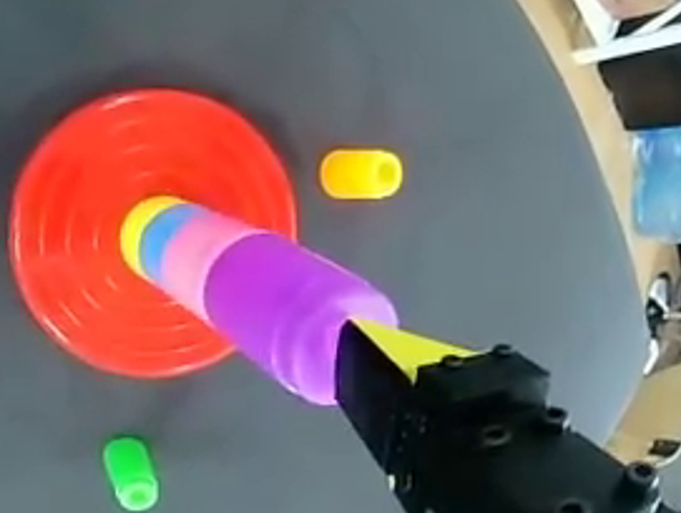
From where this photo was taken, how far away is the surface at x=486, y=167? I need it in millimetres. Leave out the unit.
437
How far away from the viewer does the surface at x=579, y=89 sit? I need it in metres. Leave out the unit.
1.610
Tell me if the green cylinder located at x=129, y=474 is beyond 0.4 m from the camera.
No.
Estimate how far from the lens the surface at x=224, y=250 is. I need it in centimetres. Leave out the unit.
16.2
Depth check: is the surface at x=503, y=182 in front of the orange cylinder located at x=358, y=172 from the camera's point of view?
No.
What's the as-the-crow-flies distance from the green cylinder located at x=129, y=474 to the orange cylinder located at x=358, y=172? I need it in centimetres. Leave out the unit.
22.6
